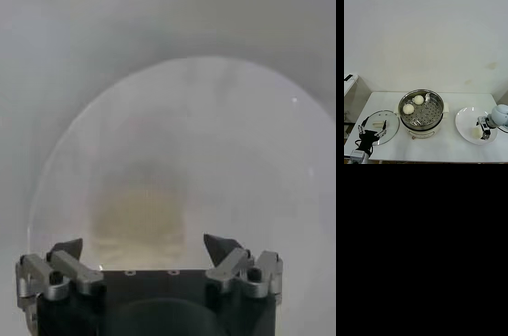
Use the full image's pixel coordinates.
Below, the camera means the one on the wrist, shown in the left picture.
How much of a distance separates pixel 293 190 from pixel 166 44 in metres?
0.184

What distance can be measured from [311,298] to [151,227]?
0.608ft

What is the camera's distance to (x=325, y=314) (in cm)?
32.9

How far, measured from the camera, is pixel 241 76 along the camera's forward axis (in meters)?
0.276

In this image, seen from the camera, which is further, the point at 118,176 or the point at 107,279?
the point at 118,176

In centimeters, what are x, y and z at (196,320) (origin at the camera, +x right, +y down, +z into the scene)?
(1.2, 6.3, 12.6)

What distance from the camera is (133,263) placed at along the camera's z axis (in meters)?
0.268

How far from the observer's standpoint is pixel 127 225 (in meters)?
0.266

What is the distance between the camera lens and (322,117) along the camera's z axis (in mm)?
302

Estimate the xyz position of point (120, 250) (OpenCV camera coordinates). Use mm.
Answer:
(-43, 73, 264)

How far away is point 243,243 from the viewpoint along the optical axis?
11.75 inches

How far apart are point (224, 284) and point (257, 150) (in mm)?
171

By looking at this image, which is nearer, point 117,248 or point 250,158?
point 117,248

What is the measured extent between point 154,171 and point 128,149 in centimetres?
3.1

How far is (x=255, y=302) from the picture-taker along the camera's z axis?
0.149 metres

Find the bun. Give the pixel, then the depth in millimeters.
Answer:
(142,214), 269 millimeters

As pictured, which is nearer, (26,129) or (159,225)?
(26,129)

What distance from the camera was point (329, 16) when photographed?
1.045 feet
